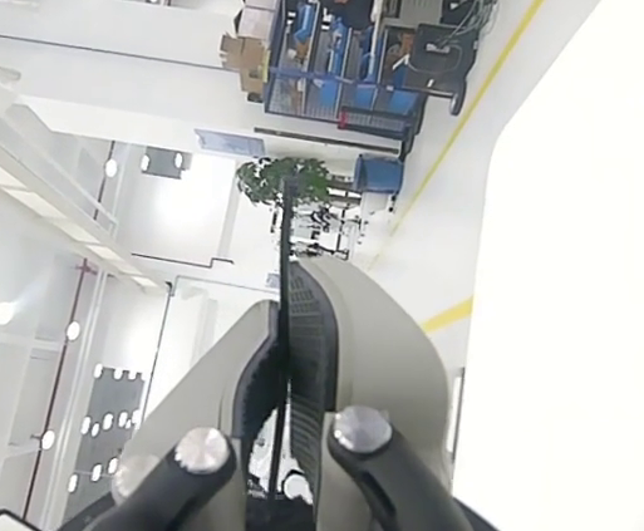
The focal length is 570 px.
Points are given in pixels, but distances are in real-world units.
[request] how far pixel column 191, row 487 from pixel column 148, row 378
[reply] 9.30 m
[request] Now find how far pixel column 63, row 171 is from pixel column 210, row 49.
[reply] 3.34 m
[request] At what distance from the camera does pixel column 13, row 188 appear?
[reply] 7.20 m
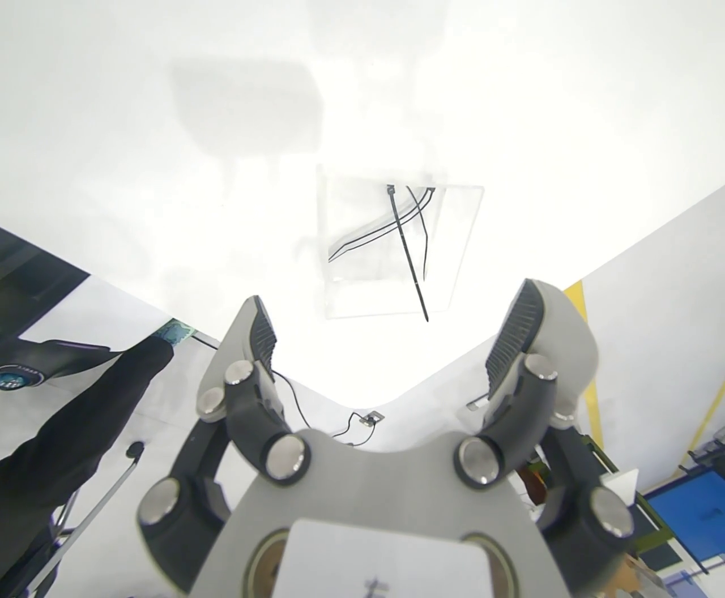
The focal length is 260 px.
[request] how far pixel column 234, row 91 from pixel column 659, row 196
[reply] 0.36 m
[request] Now find how far pixel column 274, row 42 is from pixel column 226, row 325.
[reply] 0.19 m
[request] At what distance from the camera does pixel column 656, row 350 appear?
[reply] 1.89 m
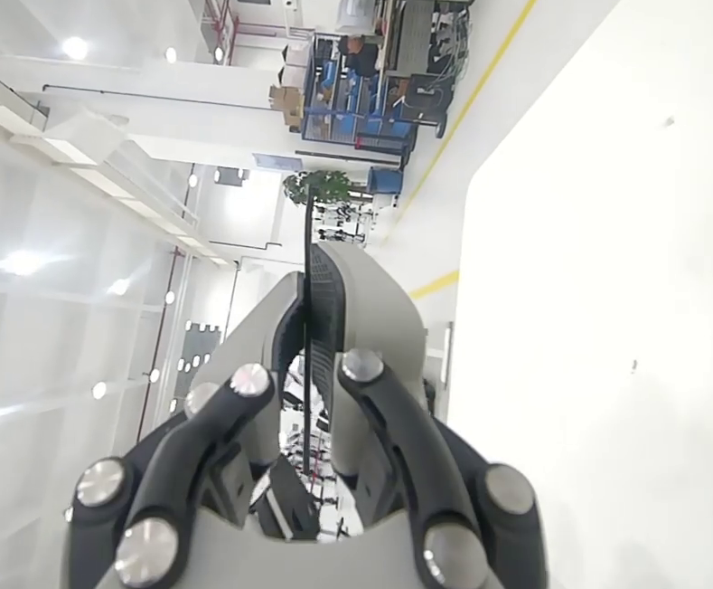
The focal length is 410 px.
[request] how far pixel column 178, row 6 from pixel column 29, row 30
[reply] 2.79 m
[request] Now find how far pixel column 538, row 109 is from pixel column 235, row 47.
[reply] 8.81 m
[request] At what distance from the camera does pixel column 464, row 394 appear?
[reply] 0.74 m
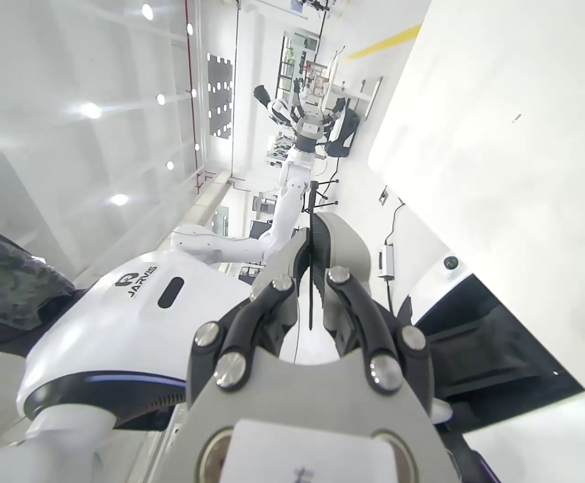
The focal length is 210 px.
[request] how far pixel column 211, row 297 from pixel column 238, row 169
[reply] 7.36 m
[request] Now find how far pixel column 549, row 384 is from pixel column 266, row 13.
[reply] 8.59 m
[request] At what distance from the camera does pixel column 549, row 384 appear?
[reply] 0.45 m
